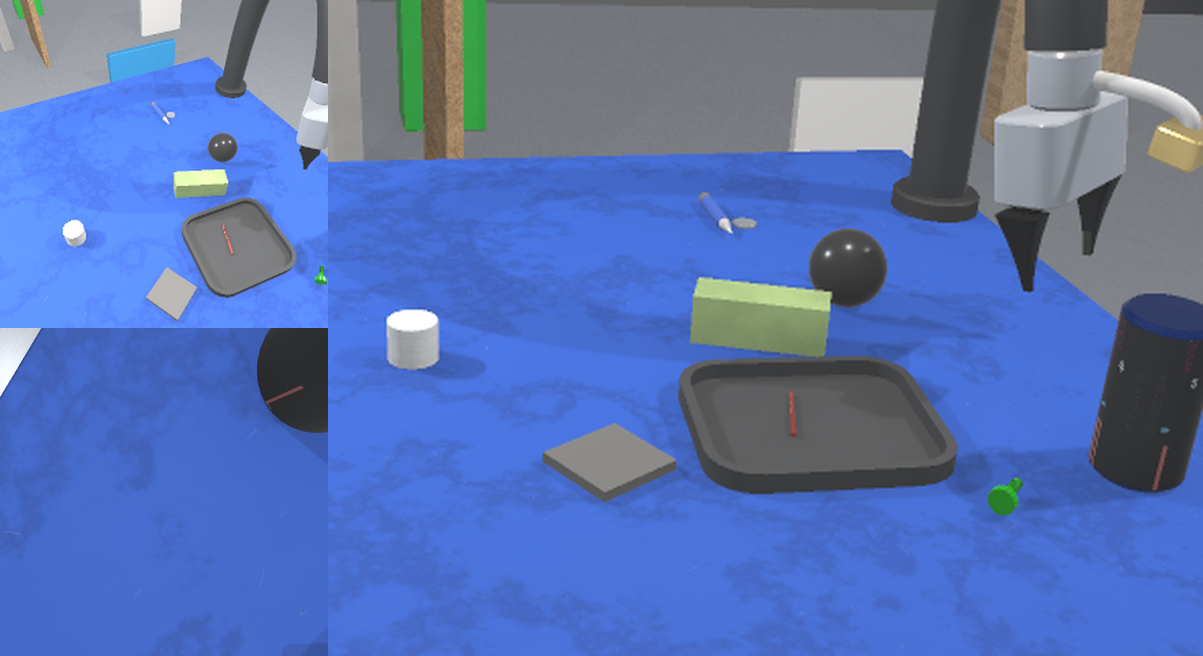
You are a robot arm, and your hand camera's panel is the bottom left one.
Need depth of pixel (60,590) from the camera.
=> 18.7 cm.
What depth does the camera see pixel (184,655) at?
=> 20.0 cm.
Need depth of pixel (192,583) from the camera.
=> 19.8 cm.
Taking depth into account, what's the distance between pixel (71,629) and pixel (184,655)?
=> 6.8 cm.
Depth estimate for pixel (71,629), please.
=> 18.9 cm.
How far into the scene is pixel (40,575), counting from the camera?
=> 18.5 cm.
So how far away from us is pixel (192,576) in this picture?
=> 19.8 cm.
